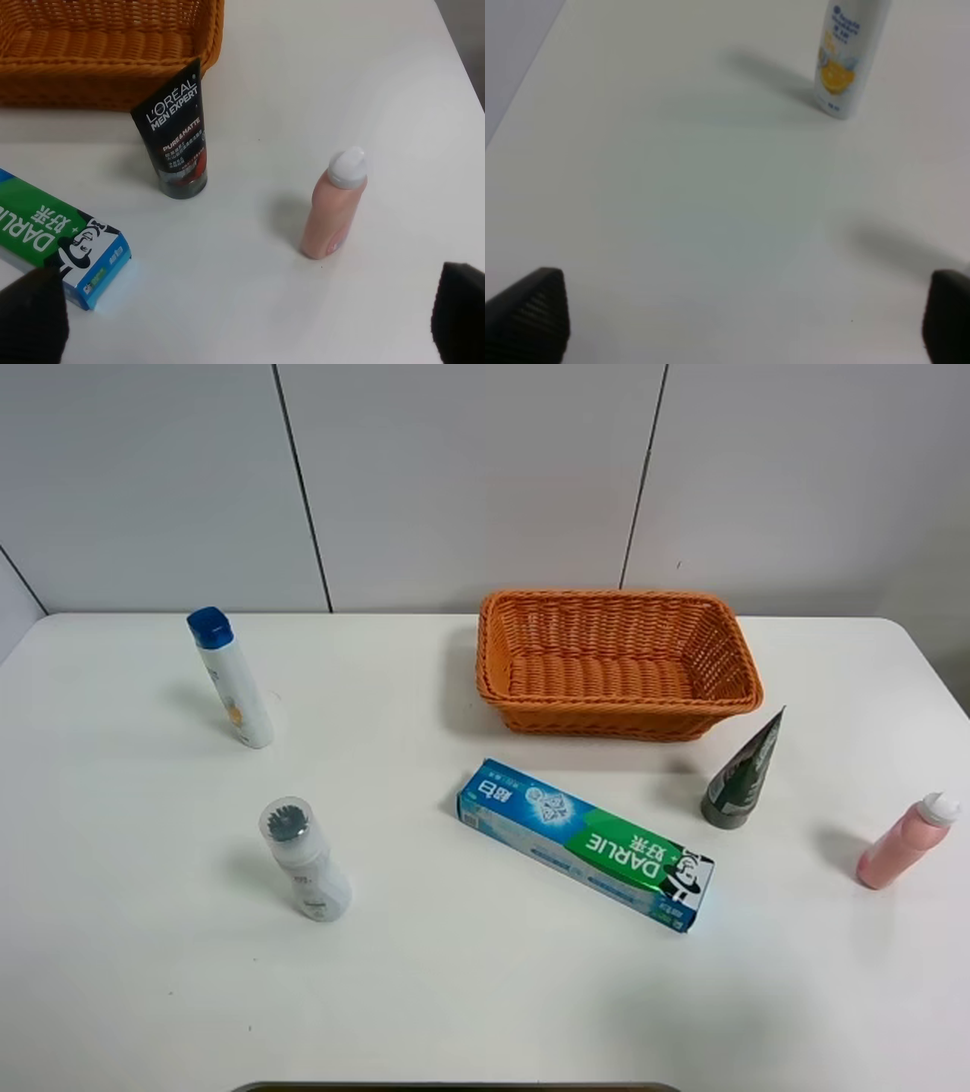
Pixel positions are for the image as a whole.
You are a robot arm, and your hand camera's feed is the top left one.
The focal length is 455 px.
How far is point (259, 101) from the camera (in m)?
0.52
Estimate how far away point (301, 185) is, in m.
0.45
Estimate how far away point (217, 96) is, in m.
0.53
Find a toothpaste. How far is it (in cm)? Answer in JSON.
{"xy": [57, 243], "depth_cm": 36.4}
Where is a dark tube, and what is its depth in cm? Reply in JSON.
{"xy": [175, 135], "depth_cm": 37.6}
